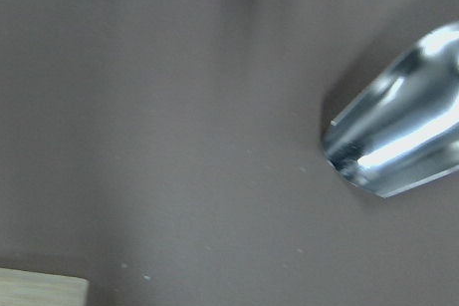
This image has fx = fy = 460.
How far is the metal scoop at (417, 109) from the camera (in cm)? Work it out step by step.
Real size ~ 8.8 cm
Endpoints: (397, 59), (443, 174)
Size in the image = sqrt((443 - 397)**2 + (174 - 59)**2) = 124 px
Depth = focal length * real size / size in the image = 460 * 8.8 / 124 = 32.6 cm
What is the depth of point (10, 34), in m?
0.336
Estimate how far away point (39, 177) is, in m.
0.343
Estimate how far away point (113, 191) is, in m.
0.346
